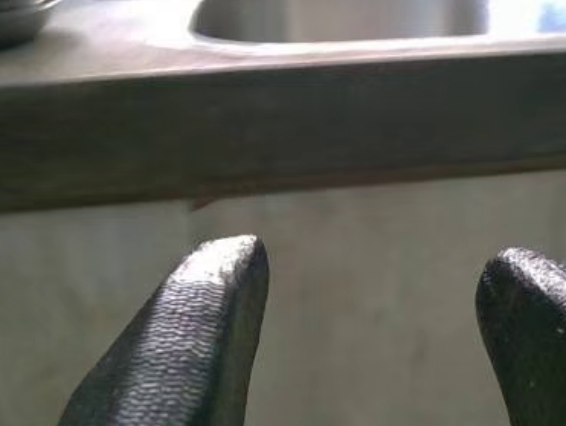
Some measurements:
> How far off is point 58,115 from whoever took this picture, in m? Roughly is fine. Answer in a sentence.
Along the camera's viewing axis, point 58,115 is 0.39m out.
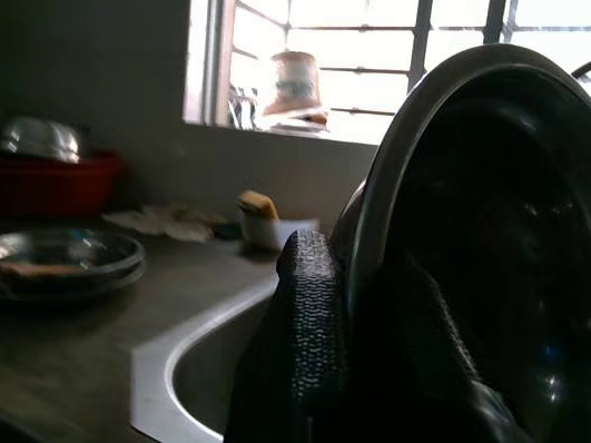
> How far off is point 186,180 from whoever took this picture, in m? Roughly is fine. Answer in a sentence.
Along the camera's viewing axis, point 186,180 is 0.92m out.
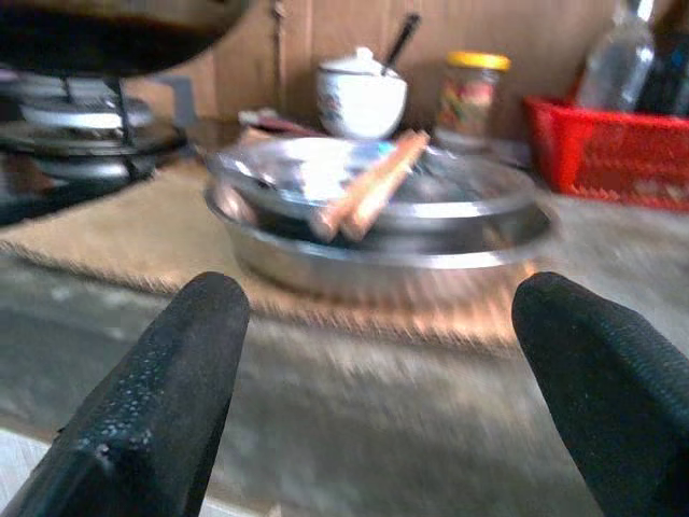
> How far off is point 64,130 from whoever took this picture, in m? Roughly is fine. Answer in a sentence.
Along the camera's viewing axis, point 64,130 is 0.42m out.
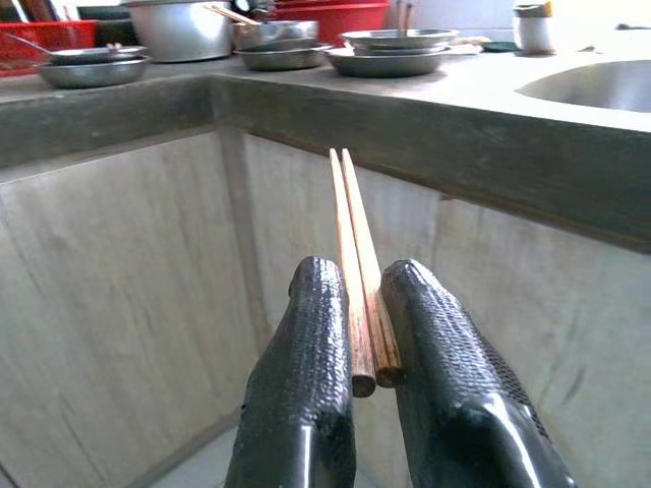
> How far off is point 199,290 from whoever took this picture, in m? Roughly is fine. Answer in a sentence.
Along the camera's viewing axis, point 199,290 is 0.76m out.
